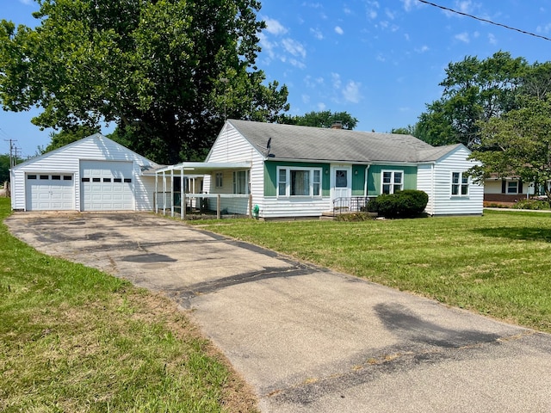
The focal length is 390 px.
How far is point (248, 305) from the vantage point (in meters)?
5.32

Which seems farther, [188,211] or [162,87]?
[162,87]

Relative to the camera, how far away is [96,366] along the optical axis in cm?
339

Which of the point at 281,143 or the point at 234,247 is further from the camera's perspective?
the point at 281,143

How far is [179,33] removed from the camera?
24625 mm

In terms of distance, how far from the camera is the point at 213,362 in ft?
11.6

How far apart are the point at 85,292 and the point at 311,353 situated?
3.60 metres

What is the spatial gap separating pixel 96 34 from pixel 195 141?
10.9 m

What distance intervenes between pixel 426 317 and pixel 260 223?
11.8 metres

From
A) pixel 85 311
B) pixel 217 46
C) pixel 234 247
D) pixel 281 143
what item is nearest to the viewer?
pixel 85 311

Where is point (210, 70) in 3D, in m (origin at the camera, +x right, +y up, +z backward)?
(-4.87, 10.17, -29.38)

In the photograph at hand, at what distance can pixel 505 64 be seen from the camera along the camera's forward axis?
5091cm

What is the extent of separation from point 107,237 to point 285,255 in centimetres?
596

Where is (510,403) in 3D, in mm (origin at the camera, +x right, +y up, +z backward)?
(1762, -1472, -2932)

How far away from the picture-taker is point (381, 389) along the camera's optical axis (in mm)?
3127

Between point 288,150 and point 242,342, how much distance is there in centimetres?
1505

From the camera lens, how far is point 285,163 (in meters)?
17.9

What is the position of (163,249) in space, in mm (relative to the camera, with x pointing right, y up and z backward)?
(-2847, -1080, -9930)

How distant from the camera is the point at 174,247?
10.2 metres

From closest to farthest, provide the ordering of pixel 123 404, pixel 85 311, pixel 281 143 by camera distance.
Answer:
pixel 123 404 → pixel 85 311 → pixel 281 143

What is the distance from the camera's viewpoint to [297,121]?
32.1 meters

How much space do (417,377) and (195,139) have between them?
30.9 m

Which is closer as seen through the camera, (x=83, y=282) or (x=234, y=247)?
(x=83, y=282)
